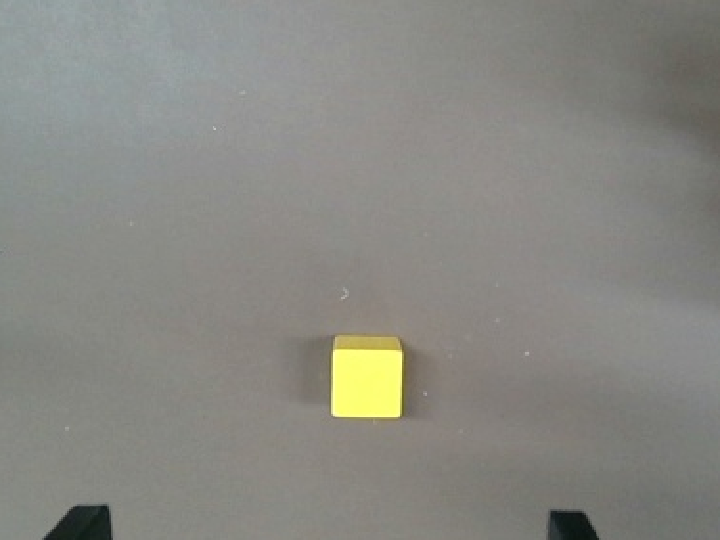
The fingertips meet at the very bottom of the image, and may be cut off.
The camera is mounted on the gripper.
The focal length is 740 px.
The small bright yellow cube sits 0.361 metres from the gripper's fingertips.
